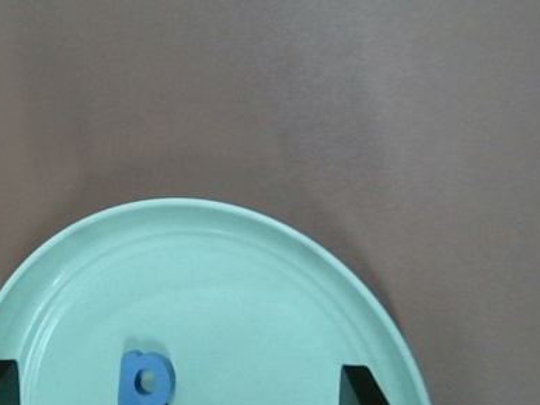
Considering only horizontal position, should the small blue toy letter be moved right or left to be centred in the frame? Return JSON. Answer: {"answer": "right"}
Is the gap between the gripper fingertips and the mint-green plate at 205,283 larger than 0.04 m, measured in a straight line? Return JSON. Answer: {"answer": true}
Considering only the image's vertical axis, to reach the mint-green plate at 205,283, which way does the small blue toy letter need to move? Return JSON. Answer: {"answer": "up"}
